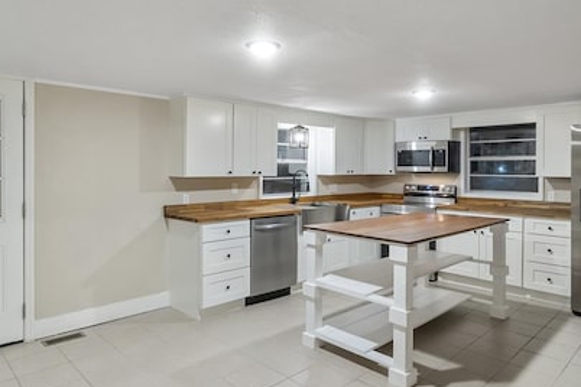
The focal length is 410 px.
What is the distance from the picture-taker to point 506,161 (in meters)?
5.26

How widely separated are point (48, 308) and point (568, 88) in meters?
5.11

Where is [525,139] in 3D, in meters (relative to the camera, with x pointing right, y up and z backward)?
(2.96, 0.69, -5.02)

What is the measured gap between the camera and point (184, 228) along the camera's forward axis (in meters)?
4.28

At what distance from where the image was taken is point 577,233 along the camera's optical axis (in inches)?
156

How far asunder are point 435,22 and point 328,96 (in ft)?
7.37

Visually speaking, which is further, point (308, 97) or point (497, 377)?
point (308, 97)

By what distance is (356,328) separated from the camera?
3.60 metres

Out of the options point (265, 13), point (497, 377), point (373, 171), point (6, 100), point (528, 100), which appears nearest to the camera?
point (265, 13)

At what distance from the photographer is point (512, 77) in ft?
10.7

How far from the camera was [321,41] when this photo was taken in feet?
7.89

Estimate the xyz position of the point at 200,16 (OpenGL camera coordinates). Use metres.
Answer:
(-0.45, 0.89, -2.03)

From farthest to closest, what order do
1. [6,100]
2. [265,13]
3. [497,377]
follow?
[6,100], [497,377], [265,13]

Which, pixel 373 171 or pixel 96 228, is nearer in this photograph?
pixel 96 228

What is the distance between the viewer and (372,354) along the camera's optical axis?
301cm

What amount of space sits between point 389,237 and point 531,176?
3.17 metres

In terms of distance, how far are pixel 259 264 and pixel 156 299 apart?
111cm

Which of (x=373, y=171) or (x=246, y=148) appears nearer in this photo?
(x=246, y=148)

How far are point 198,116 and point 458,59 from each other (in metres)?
2.63

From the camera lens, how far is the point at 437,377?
2.90 m

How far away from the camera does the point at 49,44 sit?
2543 mm

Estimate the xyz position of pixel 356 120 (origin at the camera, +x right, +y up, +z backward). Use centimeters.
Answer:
(102, 113, -621)

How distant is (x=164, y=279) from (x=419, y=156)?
12.0ft
